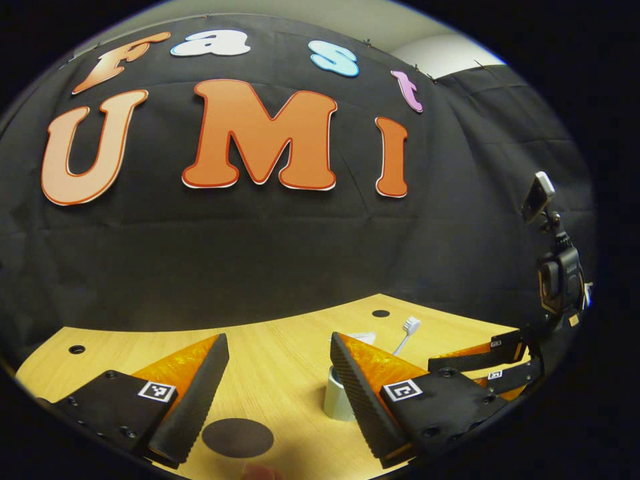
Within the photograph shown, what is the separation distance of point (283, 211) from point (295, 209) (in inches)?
1.26

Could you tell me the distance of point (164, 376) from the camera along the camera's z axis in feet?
0.195

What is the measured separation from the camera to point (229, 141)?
376 mm

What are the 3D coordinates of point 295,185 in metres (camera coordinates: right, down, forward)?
(-0.056, -0.147, 0.492)

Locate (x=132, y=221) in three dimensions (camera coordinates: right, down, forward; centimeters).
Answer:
(-37.5, -4.9, 30.8)

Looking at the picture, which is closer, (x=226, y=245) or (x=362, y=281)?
(x=226, y=245)

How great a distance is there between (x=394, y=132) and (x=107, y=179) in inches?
32.47

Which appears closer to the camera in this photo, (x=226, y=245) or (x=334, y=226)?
(x=226, y=245)

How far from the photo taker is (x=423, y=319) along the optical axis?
586 mm

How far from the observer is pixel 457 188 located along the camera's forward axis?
74.2 centimetres

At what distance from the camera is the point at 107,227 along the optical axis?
27.7 centimetres

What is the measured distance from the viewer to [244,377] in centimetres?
32.4

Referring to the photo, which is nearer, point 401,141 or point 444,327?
point 444,327

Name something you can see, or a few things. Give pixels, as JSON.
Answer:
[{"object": "cup", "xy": [337, 399]}, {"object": "coaster", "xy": [238, 437]}, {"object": "toothbrush", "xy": [410, 327]}]

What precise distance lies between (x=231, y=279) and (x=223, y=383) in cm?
27.7

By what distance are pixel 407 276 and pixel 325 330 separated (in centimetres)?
40.8

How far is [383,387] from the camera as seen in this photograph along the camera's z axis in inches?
2.63

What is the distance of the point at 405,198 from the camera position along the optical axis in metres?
0.697
